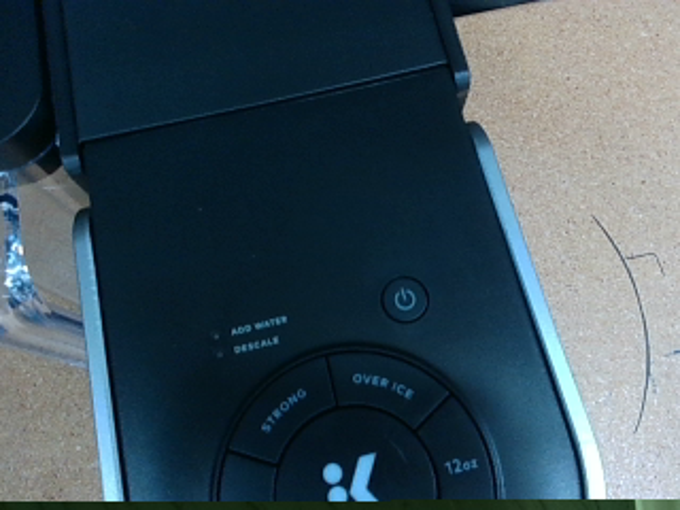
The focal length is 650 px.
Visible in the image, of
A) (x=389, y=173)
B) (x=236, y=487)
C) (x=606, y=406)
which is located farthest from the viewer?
(x=606, y=406)

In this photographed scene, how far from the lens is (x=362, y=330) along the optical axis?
0.168m

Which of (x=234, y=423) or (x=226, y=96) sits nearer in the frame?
(x=234, y=423)

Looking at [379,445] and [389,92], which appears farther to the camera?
[389,92]

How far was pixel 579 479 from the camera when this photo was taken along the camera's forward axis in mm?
158

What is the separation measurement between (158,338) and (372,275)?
5.8 cm

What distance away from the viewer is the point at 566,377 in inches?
6.52

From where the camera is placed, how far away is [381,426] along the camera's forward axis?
0.160 meters

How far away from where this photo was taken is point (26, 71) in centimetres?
19.3

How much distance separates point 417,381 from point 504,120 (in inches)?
15.92

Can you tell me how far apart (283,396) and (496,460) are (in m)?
0.054

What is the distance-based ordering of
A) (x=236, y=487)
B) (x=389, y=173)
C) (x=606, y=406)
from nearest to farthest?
1. (x=236, y=487)
2. (x=389, y=173)
3. (x=606, y=406)

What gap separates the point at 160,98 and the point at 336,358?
91 millimetres

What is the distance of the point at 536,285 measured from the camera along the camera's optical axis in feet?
0.566

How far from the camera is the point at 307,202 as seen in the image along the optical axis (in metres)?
0.179

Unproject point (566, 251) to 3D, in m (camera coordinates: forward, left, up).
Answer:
(0.495, -0.163, 0.002)

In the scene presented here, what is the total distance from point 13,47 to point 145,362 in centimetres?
10.6

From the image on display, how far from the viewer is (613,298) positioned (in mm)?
484

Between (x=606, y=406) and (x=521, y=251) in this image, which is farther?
(x=606, y=406)

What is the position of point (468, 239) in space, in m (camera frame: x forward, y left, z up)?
(0.176, -0.032, 0.004)

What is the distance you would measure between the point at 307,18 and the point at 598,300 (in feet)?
1.192

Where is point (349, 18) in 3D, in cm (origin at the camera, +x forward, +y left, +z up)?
(19.6, 0.0, 7.1)

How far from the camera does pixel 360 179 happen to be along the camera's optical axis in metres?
0.181
